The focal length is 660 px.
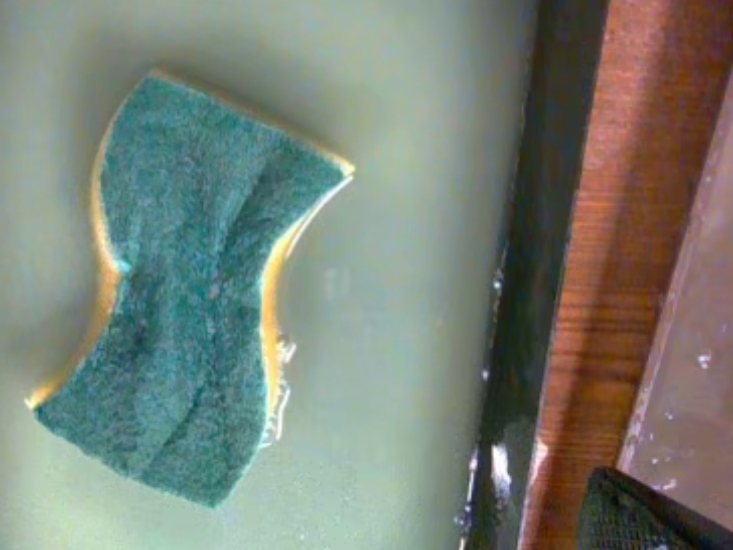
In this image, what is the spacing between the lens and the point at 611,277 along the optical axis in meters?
0.243

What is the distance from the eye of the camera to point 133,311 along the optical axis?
0.186m

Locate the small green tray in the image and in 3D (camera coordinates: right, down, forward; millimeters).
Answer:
[532, 216], at (50, -18, 212)

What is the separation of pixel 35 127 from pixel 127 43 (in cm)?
3.9

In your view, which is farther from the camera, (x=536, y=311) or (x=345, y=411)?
(x=345, y=411)

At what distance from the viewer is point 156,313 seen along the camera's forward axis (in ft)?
0.614

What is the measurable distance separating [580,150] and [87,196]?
147 millimetres

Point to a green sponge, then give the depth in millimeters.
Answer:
(190, 287), 187 millimeters

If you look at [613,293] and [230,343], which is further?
[613,293]

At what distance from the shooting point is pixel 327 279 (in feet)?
0.719

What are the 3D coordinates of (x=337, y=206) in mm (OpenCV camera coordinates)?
(-10, -22, 215)

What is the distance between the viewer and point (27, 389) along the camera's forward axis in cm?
20.6

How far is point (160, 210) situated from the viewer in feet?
0.595

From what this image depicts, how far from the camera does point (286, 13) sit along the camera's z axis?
0.200 meters

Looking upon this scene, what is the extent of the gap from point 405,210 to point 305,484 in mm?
102

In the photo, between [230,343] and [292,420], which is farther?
[292,420]

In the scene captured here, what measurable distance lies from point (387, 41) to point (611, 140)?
0.275 feet

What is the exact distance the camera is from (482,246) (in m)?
0.226

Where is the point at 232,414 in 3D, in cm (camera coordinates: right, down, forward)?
(-4.1, 4.2, 19.6)
